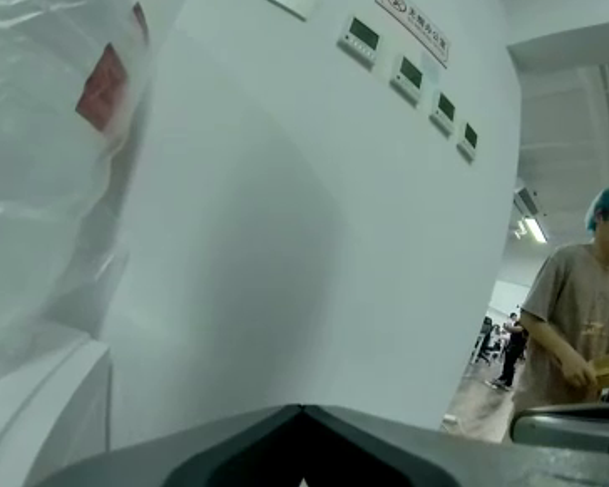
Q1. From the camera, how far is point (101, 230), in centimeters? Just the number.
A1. 26

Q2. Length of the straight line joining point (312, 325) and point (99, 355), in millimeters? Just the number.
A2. 314

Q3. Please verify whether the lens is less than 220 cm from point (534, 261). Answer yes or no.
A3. No.

